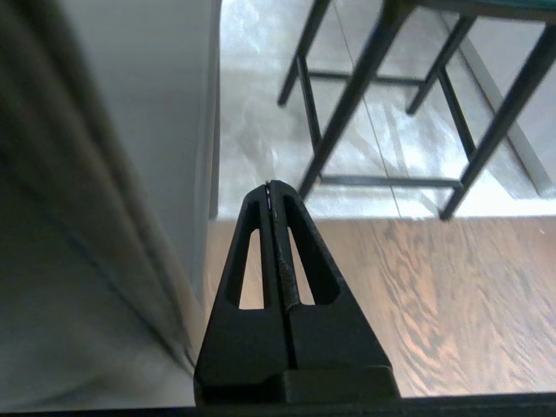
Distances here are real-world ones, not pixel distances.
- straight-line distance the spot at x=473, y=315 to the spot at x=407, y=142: 50 centimetres
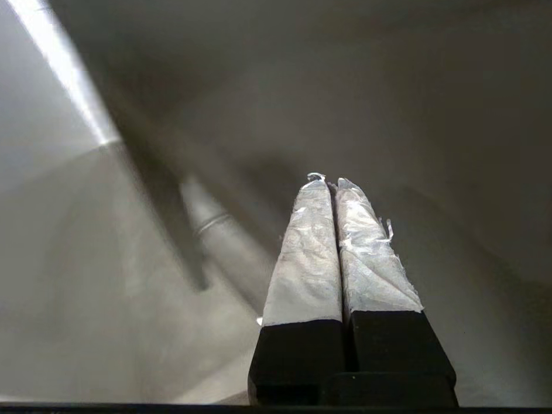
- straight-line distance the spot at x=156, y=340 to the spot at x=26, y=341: 34 centimetres
